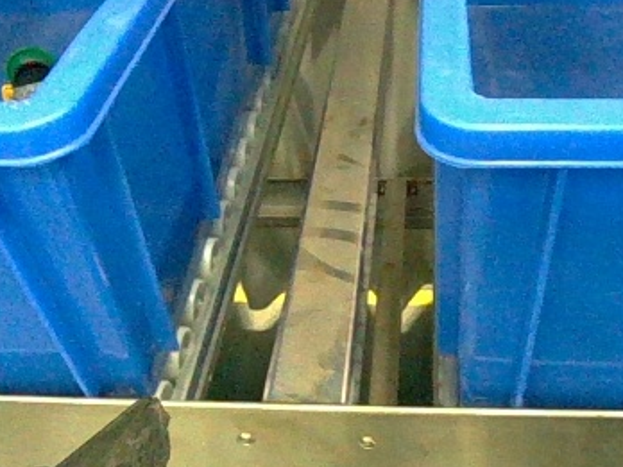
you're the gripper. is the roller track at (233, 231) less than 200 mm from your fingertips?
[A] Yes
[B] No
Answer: [B]
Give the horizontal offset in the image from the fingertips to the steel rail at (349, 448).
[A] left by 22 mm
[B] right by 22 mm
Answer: [A]
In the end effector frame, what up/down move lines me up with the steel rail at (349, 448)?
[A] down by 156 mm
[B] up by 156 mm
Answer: [A]
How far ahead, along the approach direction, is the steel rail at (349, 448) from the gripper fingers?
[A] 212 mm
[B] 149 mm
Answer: [B]
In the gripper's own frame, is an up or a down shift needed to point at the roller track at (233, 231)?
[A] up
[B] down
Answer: [B]
